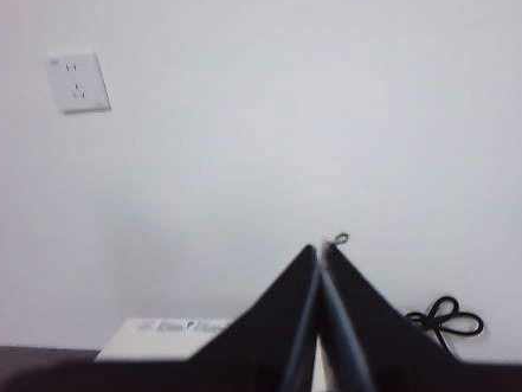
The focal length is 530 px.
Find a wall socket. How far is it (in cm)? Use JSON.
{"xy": [77, 79], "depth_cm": 80.2}
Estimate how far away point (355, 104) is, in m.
0.76
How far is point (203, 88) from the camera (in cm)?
77.9
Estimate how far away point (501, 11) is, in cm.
68.4
